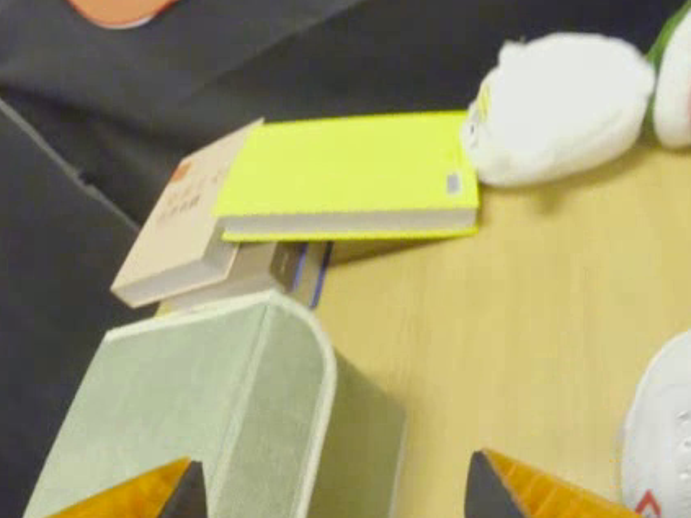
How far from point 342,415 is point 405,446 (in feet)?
0.279

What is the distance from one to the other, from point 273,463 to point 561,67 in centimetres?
40.8

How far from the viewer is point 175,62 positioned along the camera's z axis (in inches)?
28.04

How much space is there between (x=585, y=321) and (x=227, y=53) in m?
0.619

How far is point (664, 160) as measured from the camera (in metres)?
0.412

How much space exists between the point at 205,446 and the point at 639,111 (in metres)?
0.426

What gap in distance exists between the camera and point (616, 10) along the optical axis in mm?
526

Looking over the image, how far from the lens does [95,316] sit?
944 millimetres

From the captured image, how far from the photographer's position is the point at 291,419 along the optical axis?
0.270m

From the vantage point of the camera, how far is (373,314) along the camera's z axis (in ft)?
1.568

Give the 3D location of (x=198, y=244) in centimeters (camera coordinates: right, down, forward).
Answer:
(-14.4, -1.6, 50.3)

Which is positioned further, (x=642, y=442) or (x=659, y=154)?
(x=659, y=154)

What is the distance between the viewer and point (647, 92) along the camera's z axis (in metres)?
0.372

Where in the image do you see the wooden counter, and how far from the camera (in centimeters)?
[569,306], 37.1 centimeters

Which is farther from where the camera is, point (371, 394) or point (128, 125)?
point (128, 125)

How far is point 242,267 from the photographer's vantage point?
511mm

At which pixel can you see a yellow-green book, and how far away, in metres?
(348, 175), 0.507 metres

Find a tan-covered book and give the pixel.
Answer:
(180, 226)

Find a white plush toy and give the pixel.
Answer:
[559, 110]

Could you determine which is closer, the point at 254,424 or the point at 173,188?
the point at 254,424

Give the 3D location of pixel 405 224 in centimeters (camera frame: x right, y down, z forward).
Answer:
(5.6, -3.6, 48.8)
